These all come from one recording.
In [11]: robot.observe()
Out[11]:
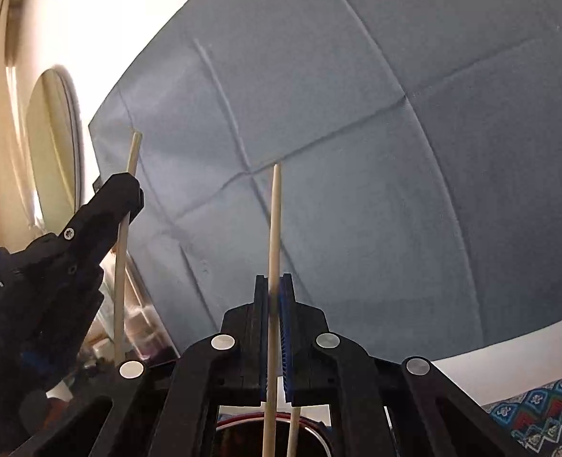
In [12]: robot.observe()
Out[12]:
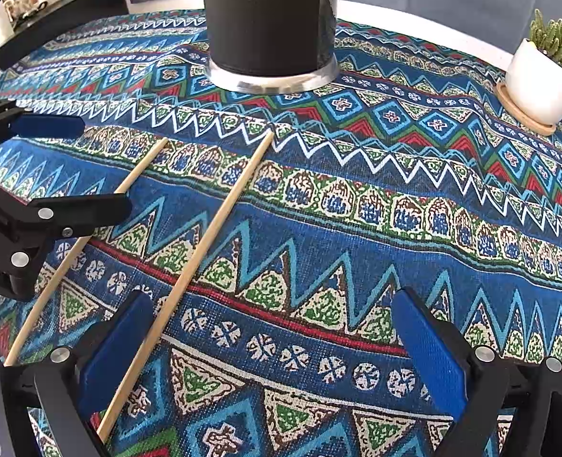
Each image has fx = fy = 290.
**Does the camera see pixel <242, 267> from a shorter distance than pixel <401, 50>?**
Yep.

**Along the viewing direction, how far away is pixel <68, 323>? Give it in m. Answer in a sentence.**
The camera sees pixel <68, 323> at a depth of 0.106m.

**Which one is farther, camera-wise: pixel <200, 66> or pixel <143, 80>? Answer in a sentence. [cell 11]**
Seen from the camera, of pixel <200, 66> and pixel <143, 80> the further one is pixel <143, 80>.

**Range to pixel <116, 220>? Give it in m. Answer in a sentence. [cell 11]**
The camera is separated from pixel <116, 220> by 0.114m.

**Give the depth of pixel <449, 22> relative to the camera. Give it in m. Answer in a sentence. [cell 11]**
Pixel <449, 22> has a depth from the camera of 0.203m.

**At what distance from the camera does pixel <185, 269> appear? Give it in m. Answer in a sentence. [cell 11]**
Pixel <185, 269> lies at roughly 0.478m from the camera.

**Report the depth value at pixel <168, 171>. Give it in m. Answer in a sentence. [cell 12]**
Pixel <168, 171> appears at a camera distance of 0.156m.

